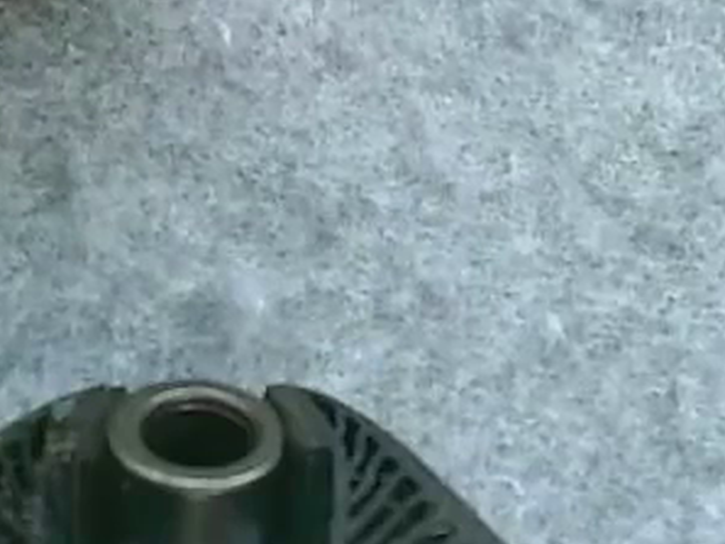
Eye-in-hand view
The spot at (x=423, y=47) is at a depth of 16.8 centimetres.
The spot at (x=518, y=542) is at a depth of 15.0 centimetres.
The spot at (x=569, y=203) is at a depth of 16.4 centimetres.
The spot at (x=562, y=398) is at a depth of 15.6 centimetres.
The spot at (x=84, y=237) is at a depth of 15.6 centimetres.
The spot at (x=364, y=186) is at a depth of 16.2 centimetres.
